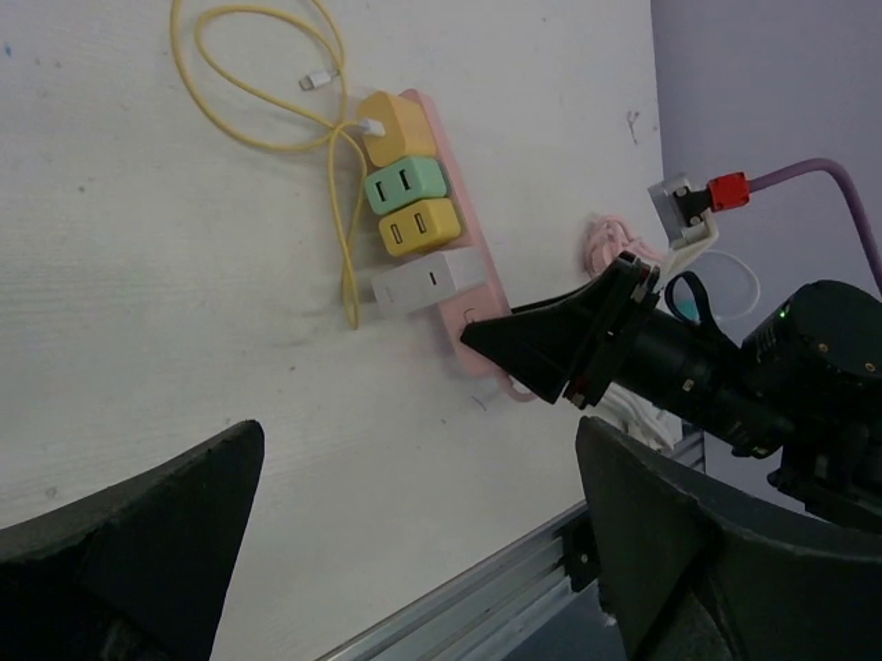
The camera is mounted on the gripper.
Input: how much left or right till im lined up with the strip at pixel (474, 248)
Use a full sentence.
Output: The lateral shift required before the jaws line up with the strip at pixel (474, 248) is 0.026 meters to the right.
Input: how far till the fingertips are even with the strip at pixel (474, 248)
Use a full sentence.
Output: Counting only the direction the gripper points, the strip at pixel (474, 248) is ahead of the jaw tips by 0.199 meters.
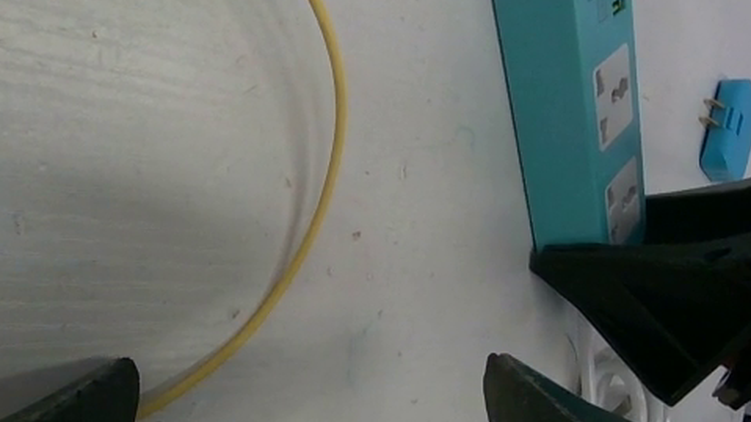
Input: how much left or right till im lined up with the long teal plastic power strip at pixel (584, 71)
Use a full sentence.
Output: The lateral shift required before the jaws line up with the long teal plastic power strip at pixel (584, 71) is 0.096 meters to the right.
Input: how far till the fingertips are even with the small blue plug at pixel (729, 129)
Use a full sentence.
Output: Counting only the direction the gripper points, the small blue plug at pixel (729, 129) is ahead of the jaw tips by 0.253 meters.
